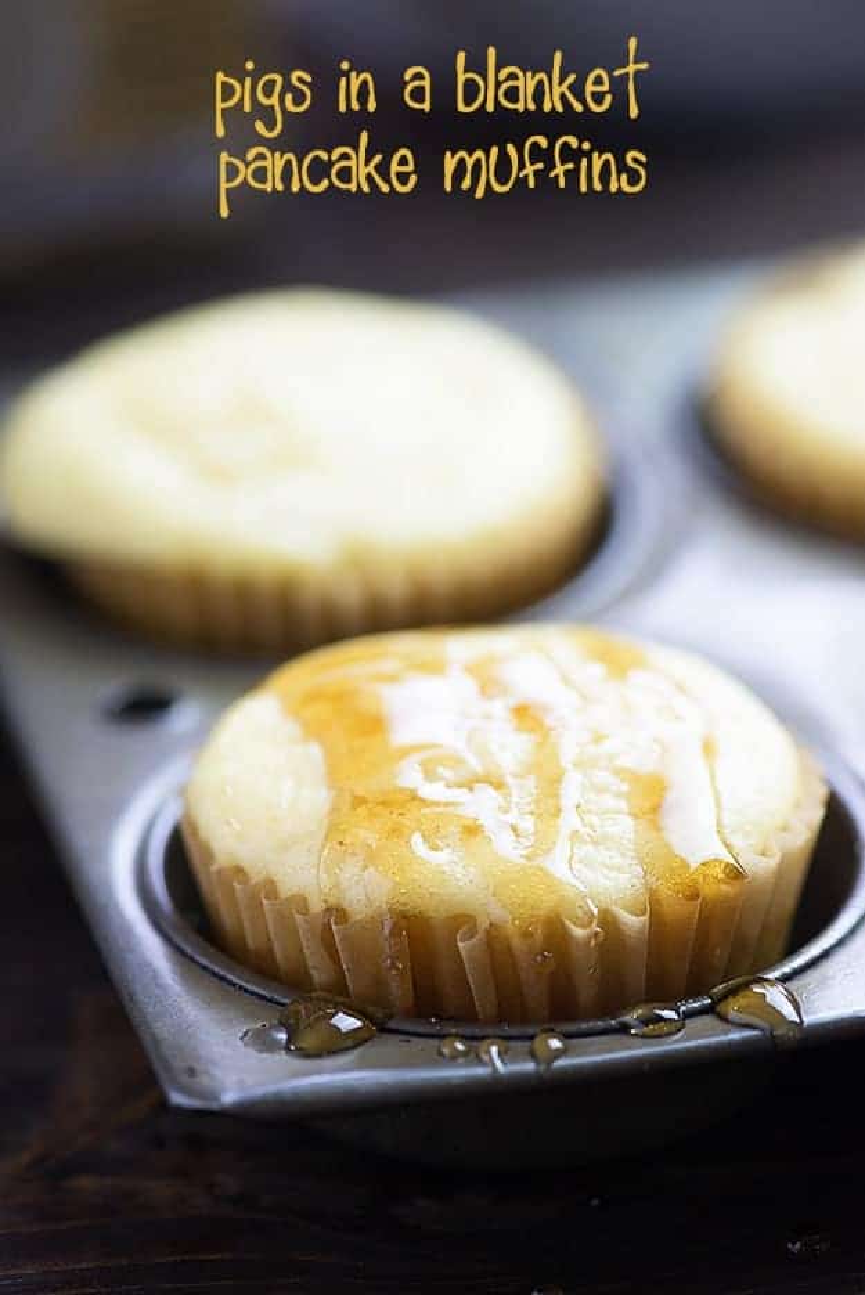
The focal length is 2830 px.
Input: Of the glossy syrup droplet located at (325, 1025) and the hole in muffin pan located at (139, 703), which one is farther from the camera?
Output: the hole in muffin pan
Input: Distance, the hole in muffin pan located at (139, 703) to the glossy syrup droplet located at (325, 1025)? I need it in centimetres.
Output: 8.8 centimetres
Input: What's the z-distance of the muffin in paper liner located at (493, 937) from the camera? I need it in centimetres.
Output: 30.1 centimetres
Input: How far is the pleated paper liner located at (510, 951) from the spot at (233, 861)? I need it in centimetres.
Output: 3.5 centimetres
